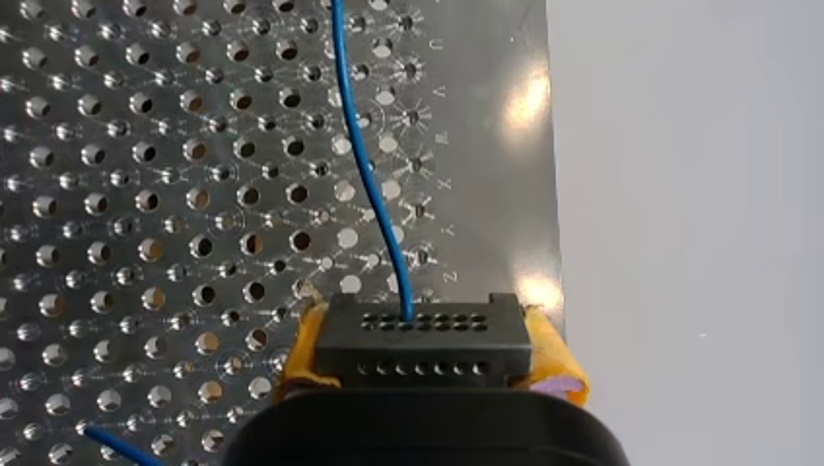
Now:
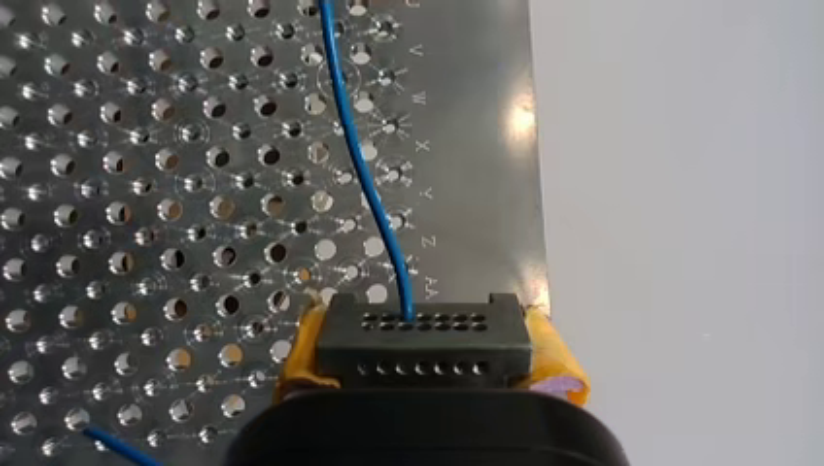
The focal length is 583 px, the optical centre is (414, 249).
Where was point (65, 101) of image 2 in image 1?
[94, 92]
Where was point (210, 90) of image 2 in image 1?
[237, 82]
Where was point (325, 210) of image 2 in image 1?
[347, 200]
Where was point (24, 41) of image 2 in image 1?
[53, 32]
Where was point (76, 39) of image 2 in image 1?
[105, 32]
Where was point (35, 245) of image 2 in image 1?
[67, 232]
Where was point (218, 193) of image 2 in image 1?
[243, 182]
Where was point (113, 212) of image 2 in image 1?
[142, 200]
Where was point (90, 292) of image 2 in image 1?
[119, 278]
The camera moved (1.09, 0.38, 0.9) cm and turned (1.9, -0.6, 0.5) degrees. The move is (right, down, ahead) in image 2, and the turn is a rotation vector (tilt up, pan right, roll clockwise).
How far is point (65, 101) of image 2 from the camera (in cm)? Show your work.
Match in image 1: (94, 92)
Lens distortion: small
With the camera's turn undone = (94, 92) rotated by (-1.9, 0.6, -0.5) degrees = (103, 116)
Shift in x = 103 - 65 = 38 px
Pixels from centre = 103 - 414 = -311 px
Depth = (focal length * move right - pixels from centre * move ahead) / shift = (583 * 1.09 - (-311) * 0.9) / 38 = (635.47 - (-279.9)) / 38 = 915.37 / 38 = 24.1 cm
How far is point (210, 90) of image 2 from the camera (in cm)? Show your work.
Match in image 1: (237, 82)
Lens distortion: small
With the camera's turn undone = (237, 82) rotated by (-1.9, 0.6, -0.5) degrees = (244, 105)
Shift in x = 244 - 210 = 34 px
Pixels from centre = 244 - 414 = -170 px
Depth = (focal length * move right - pixels from centre * move ahead) / shift = (583 * 1.09 - (-170) * 0.9) / 34 = (635.47 - (-153)) / 34 = 788.47 / 34 = 23.2 cm
